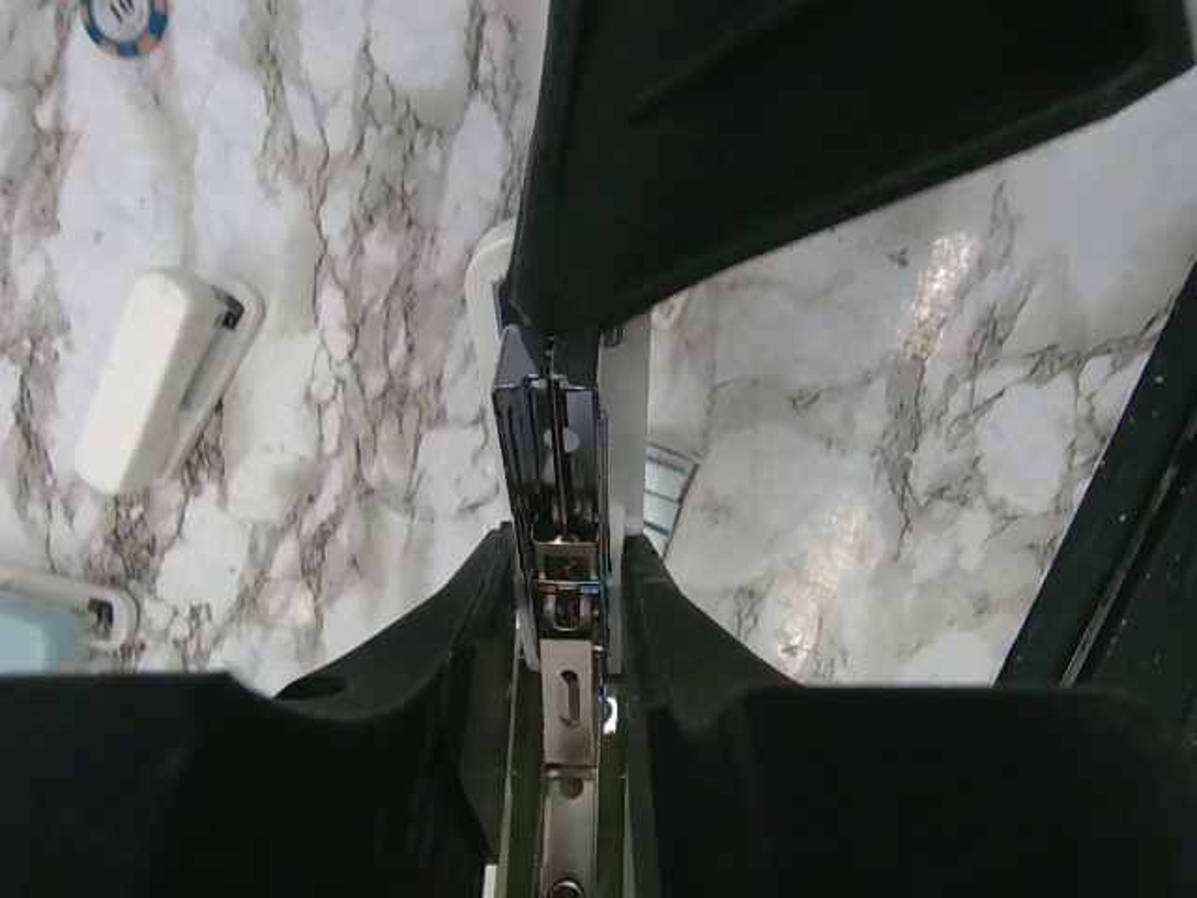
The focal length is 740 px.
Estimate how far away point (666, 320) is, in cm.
31.1
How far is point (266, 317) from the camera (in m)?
0.333
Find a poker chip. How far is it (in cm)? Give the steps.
Position in the image: (126, 28)
Endpoints: (86, 28), (165, 28)
Span in pixels = 165 − 86 = 79 px
Actual span ≈ 3.7 cm
Distance = focal length × actual span / span in pixels = 740 × 3.7 / 79 = 34.7 cm
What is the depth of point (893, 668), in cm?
32.1
